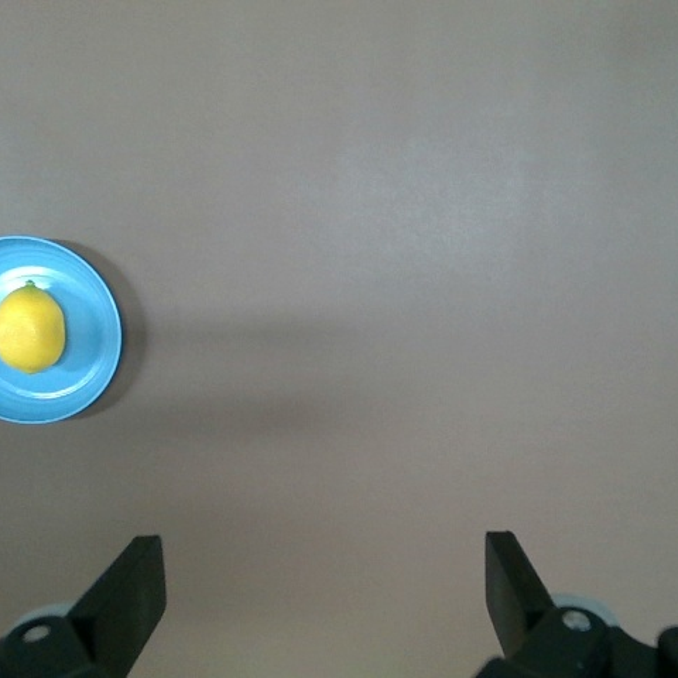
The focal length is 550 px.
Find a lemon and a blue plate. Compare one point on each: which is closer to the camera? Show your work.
Lemon: at (31, 328), depth ≈ 52.6 cm
Blue plate: at (91, 341), depth ≈ 58.3 cm
Depths: 52.6 < 58.3
Answer: lemon
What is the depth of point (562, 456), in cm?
62.4
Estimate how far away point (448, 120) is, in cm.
56.8
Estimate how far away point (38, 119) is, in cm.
55.7
